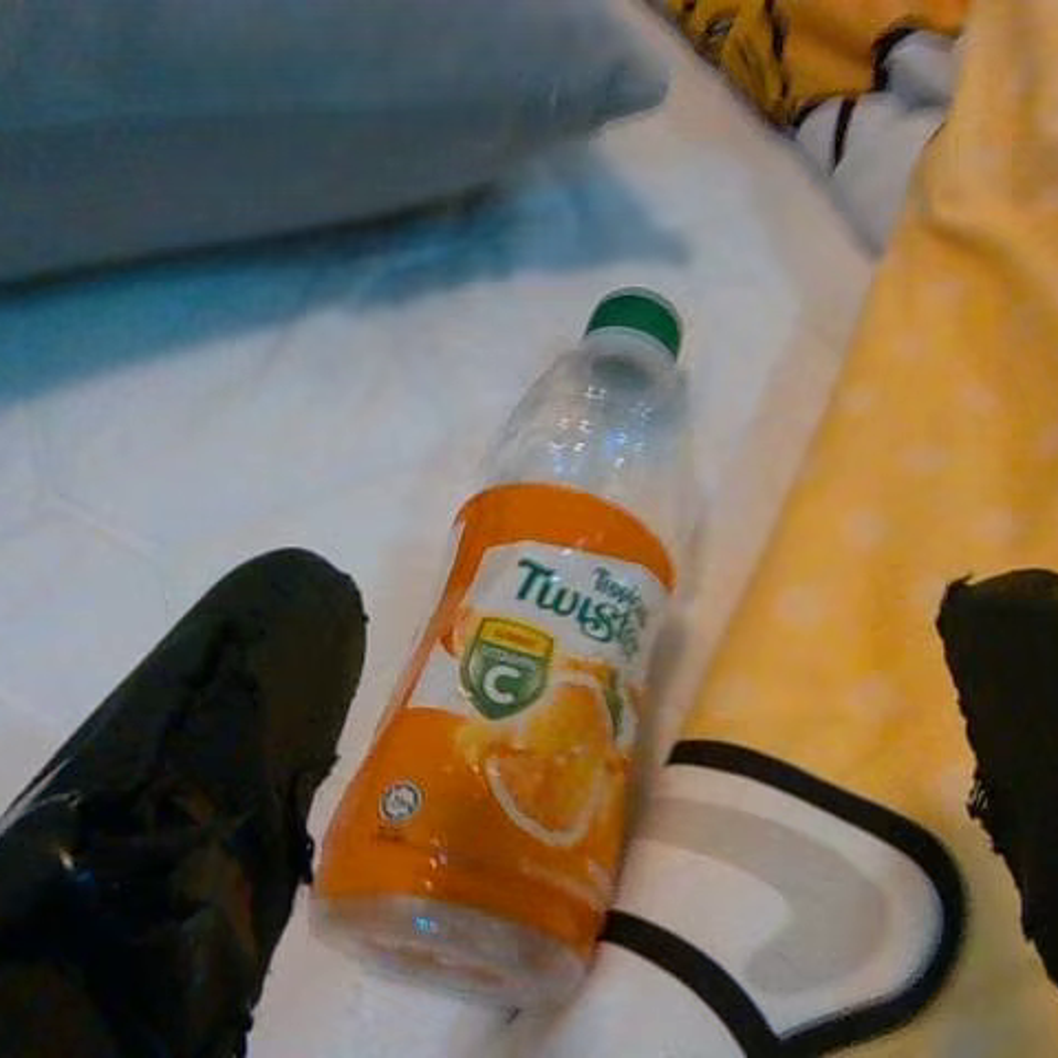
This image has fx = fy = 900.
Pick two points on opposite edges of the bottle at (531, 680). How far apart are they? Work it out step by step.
Actual size ≈ 18.5 cm
Endpoints: (428, 982), (663, 301)
Size in the image = sqrt((663 - 428)^2 + (982 - 301)^2) = 720 px
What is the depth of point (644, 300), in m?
0.262
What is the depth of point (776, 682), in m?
0.187
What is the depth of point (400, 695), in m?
0.178
